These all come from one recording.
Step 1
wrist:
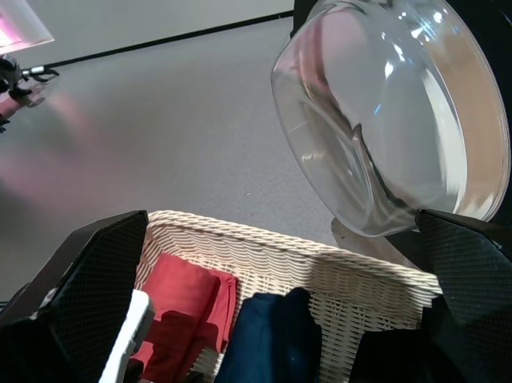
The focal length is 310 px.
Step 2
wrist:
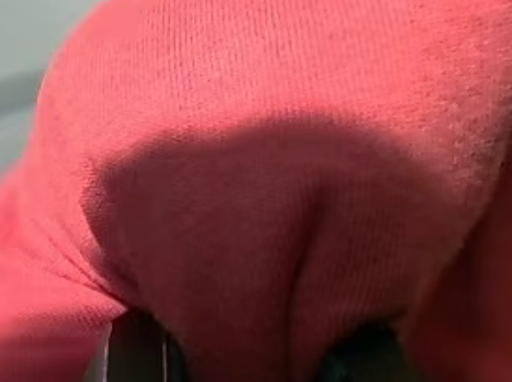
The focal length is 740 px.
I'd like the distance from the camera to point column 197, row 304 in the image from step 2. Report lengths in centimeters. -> The depth at point column 197, row 304 in the image from step 2 is 8.6cm.
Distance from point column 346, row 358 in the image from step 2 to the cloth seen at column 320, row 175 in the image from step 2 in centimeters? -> The distance of the cloth seen at column 320, row 175 in the image from step 2 from point column 346, row 358 in the image from step 2 is about 2.2cm.
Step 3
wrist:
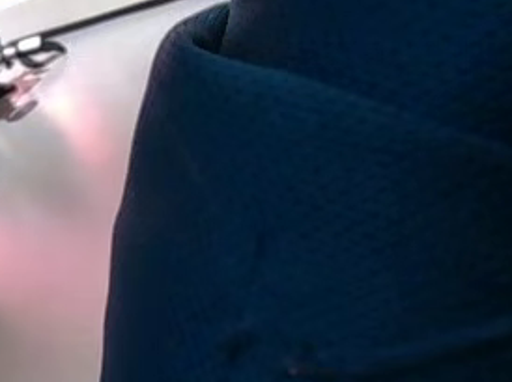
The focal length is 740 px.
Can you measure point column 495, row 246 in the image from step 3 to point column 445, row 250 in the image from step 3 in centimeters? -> Point column 445, row 250 in the image from step 3 lies at a distance from point column 495, row 246 in the image from step 3 of about 0.5cm.
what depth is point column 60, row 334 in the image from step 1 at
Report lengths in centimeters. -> The depth at point column 60, row 334 in the image from step 1 is 6.3cm.
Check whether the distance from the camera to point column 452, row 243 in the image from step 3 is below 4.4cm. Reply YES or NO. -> NO
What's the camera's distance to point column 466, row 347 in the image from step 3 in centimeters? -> From where the picture was taken, point column 466, row 347 in the image from step 3 is about 7.0cm away.
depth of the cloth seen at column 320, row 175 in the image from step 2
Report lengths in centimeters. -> From the lens, the cloth seen at column 320, row 175 in the image from step 2 is about 8.2cm away.
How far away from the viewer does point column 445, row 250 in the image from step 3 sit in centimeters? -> The depth of point column 445, row 250 in the image from step 3 is 7.0cm.
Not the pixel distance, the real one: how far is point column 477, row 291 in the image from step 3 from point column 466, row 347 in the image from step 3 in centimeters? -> The Euclidean distance from point column 477, row 291 in the image from step 3 to point column 466, row 347 in the image from step 3 measures 0.5cm.
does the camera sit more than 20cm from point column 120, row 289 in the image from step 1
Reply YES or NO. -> NO
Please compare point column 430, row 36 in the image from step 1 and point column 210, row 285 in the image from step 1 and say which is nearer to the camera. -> Between point column 210, row 285 in the image from step 1 and point column 430, row 36 in the image from step 1, the nearer to the camera turns out to be point column 430, row 36 in the image from step 1.
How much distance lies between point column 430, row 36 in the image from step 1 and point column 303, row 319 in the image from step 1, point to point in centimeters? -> The vector from point column 430, row 36 in the image from step 1 to point column 303, row 319 in the image from step 1 has a length of 26.1cm.
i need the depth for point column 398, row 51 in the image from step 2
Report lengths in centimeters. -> Point column 398, row 51 in the image from step 2 is at a depth of 8.7cm.
